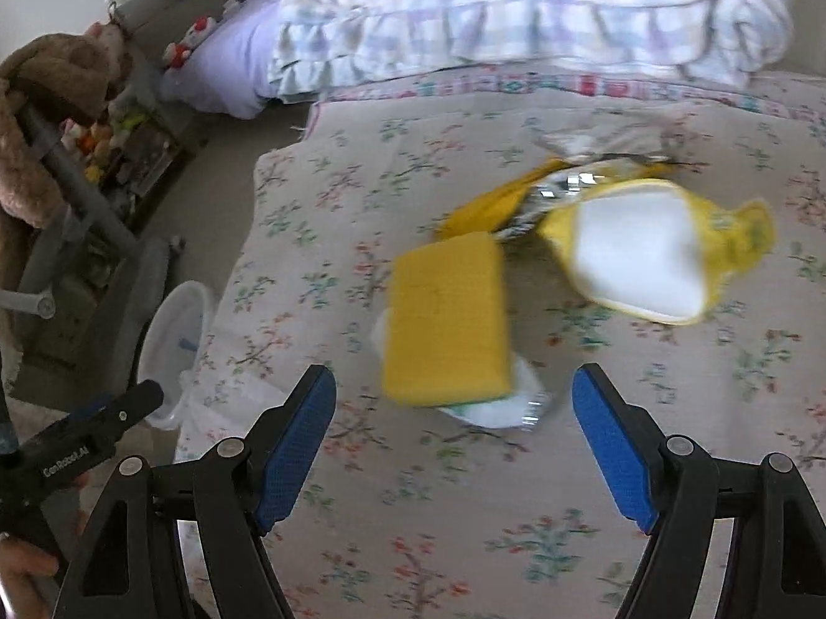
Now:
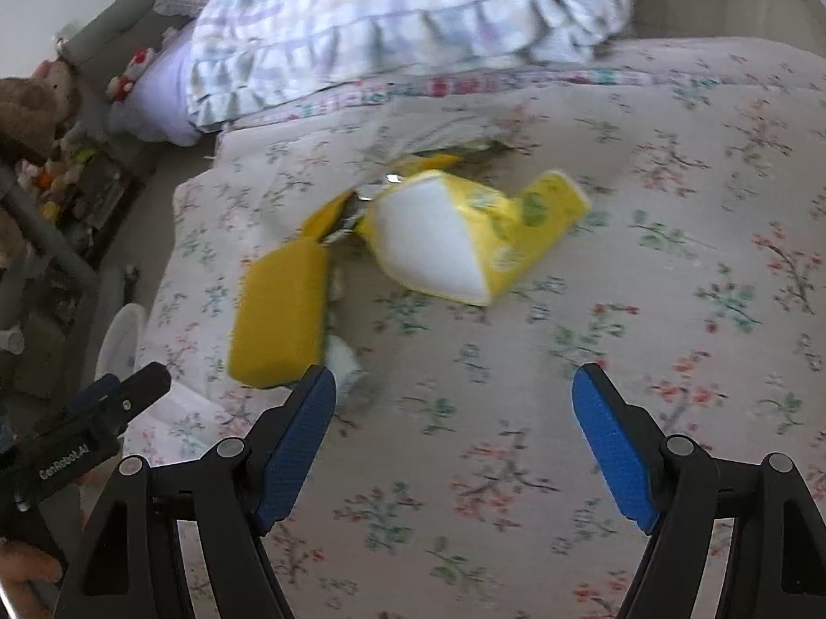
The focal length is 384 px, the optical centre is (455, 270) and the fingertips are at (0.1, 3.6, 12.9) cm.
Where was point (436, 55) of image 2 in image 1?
[602, 52]
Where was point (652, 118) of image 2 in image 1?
[798, 152]
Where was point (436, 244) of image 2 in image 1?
[647, 257]
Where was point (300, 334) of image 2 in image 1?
[486, 342]
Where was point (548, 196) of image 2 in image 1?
[764, 224]
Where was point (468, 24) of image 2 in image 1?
[638, 27]
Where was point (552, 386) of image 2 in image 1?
[736, 409]
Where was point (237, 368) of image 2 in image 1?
[390, 378]
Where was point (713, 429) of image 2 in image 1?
out of view
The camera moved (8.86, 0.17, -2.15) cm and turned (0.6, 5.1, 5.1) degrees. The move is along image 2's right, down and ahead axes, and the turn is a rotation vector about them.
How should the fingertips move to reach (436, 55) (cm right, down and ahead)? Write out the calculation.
In image 1: (602, 52)
Lens distortion: too large to triangulate
Depth by eye ≈ 27.7 cm
Right of the camera ≈ -1.5 cm
Down from the camera ≈ -17.5 cm
From the fingertips = (right, down, depth) - fingertips = (-1.5, -17.5, 27.7) - (0.1, 3.6, 12.9) = (-1.6, -21.1, 14.8) cm
Is that point where the fingertips would close? no
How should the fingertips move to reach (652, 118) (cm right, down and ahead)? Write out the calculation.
In image 1: (798, 152)
Lens distortion: too large to triangulate
Depth by eye ≈ 24.0 cm
Right of the camera ≈ 14.5 cm
Down from the camera ≈ -11.2 cm
From the fingertips = (right, down, depth) - fingertips = (14.5, -11.2, 24.0) - (0.1, 3.6, 12.9) = (14.4, -14.8, 11.1) cm
Is that point where the fingertips would close? no
